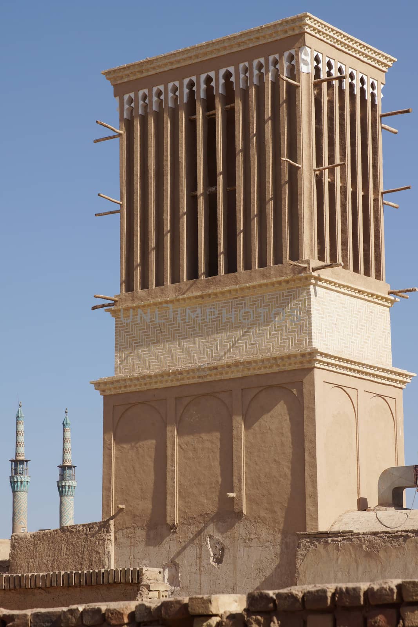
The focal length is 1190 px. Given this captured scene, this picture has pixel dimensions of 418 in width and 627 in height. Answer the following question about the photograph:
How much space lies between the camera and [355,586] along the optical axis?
25.7ft

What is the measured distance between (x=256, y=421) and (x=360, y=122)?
199 inches

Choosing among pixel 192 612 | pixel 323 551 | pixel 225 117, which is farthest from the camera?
pixel 225 117

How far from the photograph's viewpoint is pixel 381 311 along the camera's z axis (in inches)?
699

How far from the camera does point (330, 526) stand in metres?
15.5

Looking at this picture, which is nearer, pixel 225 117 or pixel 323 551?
pixel 323 551

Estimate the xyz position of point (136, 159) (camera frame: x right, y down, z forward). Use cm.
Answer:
(-114, -241, 1856)

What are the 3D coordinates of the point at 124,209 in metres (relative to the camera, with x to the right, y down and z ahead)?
(-1.32, -1.64, 18.62)

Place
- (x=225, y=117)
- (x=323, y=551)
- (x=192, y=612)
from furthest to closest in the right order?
1. (x=225, y=117)
2. (x=323, y=551)
3. (x=192, y=612)

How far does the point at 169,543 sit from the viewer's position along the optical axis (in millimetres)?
16688

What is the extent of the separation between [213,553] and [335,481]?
196 centimetres

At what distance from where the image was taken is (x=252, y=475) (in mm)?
16156

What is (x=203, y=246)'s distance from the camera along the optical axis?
17531mm

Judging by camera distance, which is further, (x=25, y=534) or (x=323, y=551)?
(x=25, y=534)

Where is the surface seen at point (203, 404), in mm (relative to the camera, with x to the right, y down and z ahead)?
(-84, 1301, 16938)

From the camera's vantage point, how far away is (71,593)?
1448 cm

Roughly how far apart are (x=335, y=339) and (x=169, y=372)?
8.18 ft

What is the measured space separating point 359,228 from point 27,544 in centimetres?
688

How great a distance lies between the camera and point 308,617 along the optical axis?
8.03 meters

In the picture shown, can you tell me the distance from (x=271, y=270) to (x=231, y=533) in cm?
368

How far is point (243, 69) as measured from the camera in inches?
689

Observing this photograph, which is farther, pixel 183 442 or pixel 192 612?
pixel 183 442

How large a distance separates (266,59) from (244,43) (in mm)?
453
